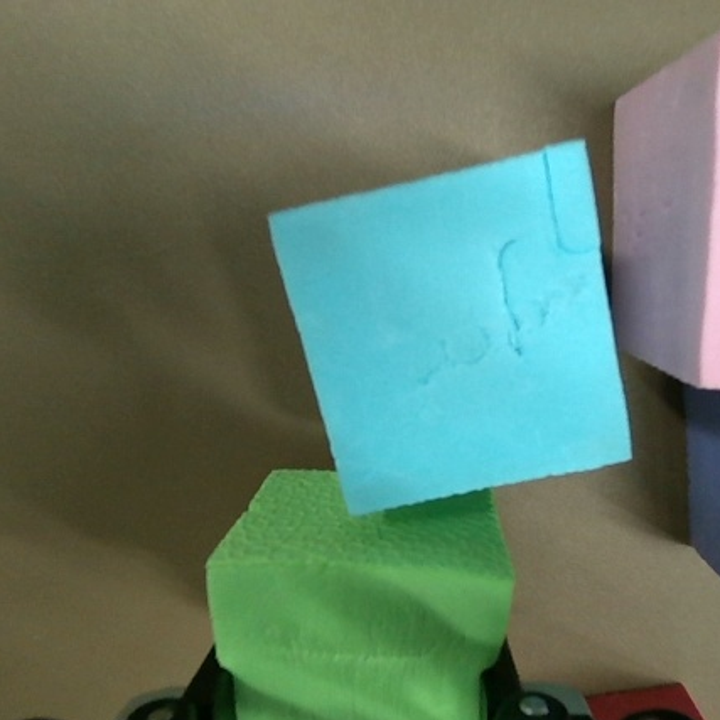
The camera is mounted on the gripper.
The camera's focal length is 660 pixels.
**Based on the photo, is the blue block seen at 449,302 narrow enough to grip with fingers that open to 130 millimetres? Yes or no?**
Yes

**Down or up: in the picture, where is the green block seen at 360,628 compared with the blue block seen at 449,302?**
Down

